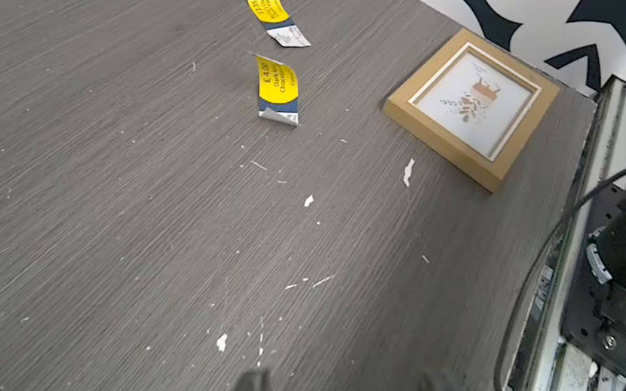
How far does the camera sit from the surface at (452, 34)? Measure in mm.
666 mm
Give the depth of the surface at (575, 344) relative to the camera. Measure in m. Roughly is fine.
0.44 m
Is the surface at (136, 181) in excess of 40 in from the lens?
Nope
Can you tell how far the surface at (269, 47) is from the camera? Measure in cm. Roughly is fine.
58 cm
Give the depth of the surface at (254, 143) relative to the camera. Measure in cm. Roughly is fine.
49 cm
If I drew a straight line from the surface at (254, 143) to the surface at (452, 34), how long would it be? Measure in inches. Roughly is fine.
13 in
